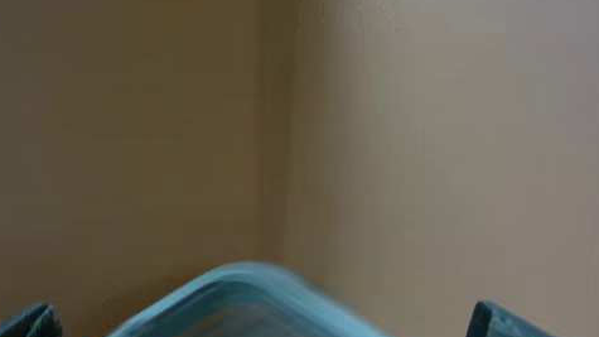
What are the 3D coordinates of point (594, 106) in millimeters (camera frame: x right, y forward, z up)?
(301, 444, 63)

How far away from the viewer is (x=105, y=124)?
454mm

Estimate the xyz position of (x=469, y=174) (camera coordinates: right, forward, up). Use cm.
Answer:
(22.3, 55.7, -0.9)

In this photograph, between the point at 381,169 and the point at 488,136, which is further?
the point at 381,169

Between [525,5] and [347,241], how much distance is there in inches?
17.40

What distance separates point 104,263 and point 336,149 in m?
0.40

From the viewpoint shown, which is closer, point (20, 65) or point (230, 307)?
point (20, 65)

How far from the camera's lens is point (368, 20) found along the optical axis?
0.60 m

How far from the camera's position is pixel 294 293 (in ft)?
1.46

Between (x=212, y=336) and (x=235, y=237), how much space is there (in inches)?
7.92

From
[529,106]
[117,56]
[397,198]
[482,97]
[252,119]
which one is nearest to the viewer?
[117,56]

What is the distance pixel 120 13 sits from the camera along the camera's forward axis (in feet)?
1.43

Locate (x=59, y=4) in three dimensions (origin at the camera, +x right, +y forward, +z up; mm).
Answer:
(-241, 393, 165)

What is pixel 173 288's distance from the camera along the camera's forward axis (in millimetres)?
587

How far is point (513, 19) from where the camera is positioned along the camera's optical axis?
0.47 meters

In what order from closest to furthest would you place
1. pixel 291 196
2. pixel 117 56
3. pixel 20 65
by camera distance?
1. pixel 20 65
2. pixel 117 56
3. pixel 291 196

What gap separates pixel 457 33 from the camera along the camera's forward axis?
51.9 centimetres

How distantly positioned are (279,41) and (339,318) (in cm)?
38.6

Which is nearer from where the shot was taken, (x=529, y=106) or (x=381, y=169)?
(x=529, y=106)

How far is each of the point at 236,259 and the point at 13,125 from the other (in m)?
0.38

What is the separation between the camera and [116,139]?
467 mm

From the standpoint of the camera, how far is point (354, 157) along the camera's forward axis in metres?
0.68

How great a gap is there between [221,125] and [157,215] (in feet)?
0.49
